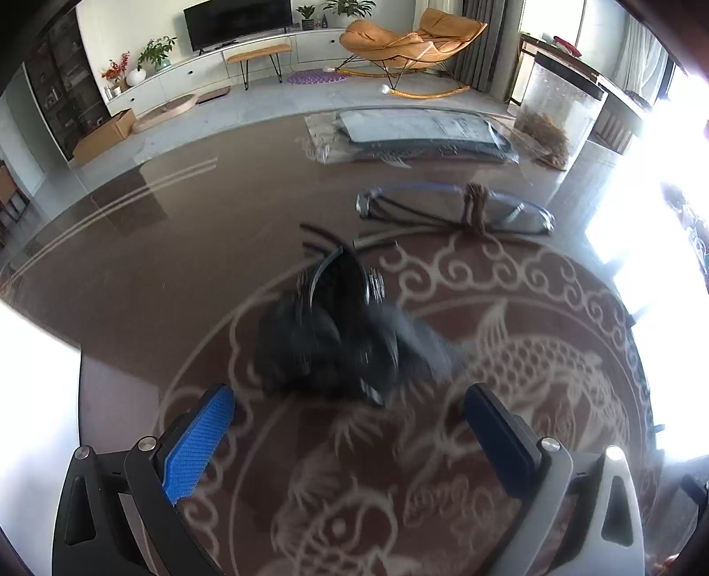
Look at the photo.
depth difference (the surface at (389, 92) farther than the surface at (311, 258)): 122.3 cm
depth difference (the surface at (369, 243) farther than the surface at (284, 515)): 6.9 cm
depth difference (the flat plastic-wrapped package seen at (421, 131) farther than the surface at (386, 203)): 3.5 cm
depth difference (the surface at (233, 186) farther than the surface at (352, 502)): 9.2 cm
